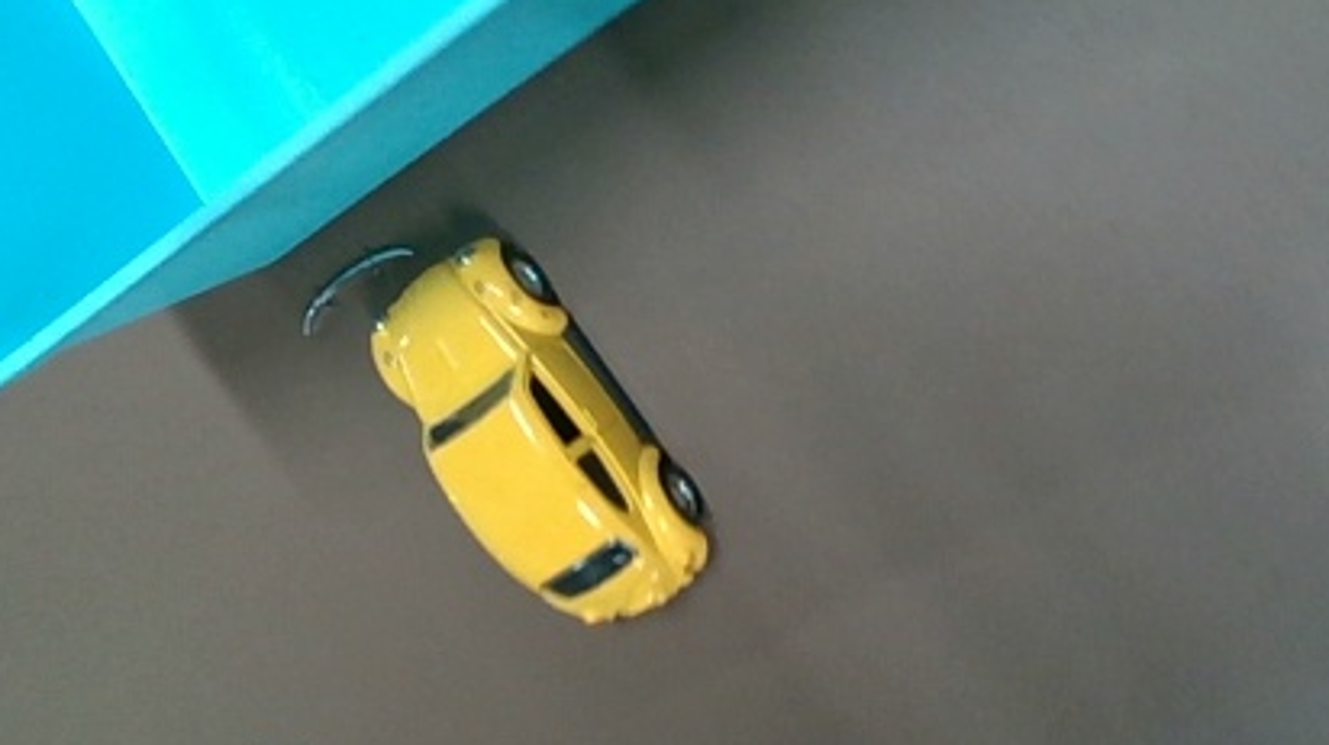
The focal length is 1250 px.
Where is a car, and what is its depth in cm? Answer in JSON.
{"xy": [546, 456], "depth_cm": 30.3}
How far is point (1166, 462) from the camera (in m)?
0.30
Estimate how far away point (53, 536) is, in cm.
38.0
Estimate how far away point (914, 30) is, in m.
0.29
